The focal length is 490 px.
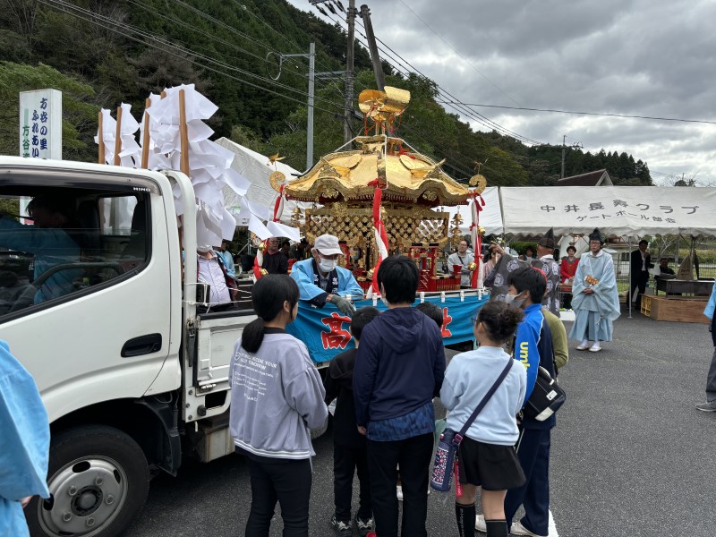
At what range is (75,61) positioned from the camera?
2309 centimetres

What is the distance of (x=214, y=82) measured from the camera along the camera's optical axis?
29.9 meters

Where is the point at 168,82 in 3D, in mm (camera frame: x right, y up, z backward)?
(-10078, 9887, -26016)

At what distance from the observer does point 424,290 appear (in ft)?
21.5

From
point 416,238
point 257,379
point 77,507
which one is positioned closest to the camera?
point 257,379

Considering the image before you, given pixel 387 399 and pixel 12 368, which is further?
pixel 387 399

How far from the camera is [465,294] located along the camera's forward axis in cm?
561

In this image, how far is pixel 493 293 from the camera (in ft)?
20.4

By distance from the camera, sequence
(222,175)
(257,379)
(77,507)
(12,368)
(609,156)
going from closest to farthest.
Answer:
(12,368) < (257,379) < (77,507) < (222,175) < (609,156)

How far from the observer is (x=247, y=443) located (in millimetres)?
2291

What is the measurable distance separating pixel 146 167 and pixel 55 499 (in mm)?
2493

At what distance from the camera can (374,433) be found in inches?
100

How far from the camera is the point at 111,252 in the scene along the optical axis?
284 centimetres

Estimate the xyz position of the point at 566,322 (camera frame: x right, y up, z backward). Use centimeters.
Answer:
(494, -128, -1159)

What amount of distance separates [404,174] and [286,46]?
35852 mm

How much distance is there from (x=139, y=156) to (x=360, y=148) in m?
3.49

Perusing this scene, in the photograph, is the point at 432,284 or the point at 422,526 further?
the point at 432,284

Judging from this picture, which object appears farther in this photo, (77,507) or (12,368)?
(77,507)

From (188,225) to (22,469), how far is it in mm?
1972

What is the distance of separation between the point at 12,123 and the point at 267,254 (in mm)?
6172

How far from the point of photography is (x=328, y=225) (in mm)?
6344

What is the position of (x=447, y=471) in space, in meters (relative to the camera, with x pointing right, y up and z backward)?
(0.46, -1.03, -2.48)

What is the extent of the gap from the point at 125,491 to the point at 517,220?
37.2 feet
